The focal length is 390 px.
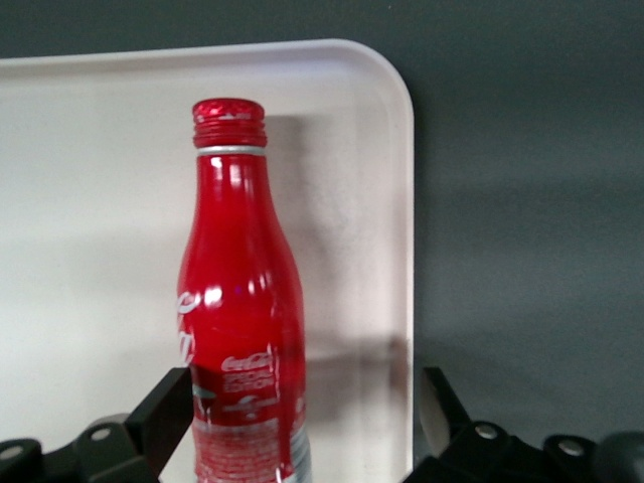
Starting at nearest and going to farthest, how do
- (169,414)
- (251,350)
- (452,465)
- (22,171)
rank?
(452,465) → (169,414) → (251,350) → (22,171)

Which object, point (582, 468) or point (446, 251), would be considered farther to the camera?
point (446, 251)

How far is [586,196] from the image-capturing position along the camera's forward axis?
17.3 centimetres

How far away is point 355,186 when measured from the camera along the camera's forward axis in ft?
0.586

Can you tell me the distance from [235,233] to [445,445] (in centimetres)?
9.7

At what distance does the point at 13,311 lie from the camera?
0.200 meters

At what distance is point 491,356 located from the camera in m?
0.187

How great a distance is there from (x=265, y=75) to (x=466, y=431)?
0.158 metres

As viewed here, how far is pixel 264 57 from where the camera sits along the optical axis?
0.562 ft

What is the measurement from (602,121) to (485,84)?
0.054 m

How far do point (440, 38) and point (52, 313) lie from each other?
23.1 cm

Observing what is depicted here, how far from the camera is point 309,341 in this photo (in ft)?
0.624

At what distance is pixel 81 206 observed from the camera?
7.46 inches

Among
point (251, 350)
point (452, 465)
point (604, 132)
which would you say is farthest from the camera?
point (604, 132)

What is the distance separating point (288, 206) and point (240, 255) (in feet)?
0.151

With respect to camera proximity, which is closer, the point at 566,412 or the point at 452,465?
the point at 452,465

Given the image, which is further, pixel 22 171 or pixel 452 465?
pixel 22 171

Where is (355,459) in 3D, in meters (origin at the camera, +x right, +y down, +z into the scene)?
(0.015, 0.111, 0.196)

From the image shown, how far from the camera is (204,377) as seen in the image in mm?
143

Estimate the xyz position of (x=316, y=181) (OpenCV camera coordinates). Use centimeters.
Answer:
(-0.5, -2.8, 18.0)

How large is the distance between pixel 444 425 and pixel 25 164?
217mm

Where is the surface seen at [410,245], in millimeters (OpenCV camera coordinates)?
(38, 1, 177)

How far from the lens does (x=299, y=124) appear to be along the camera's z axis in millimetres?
177
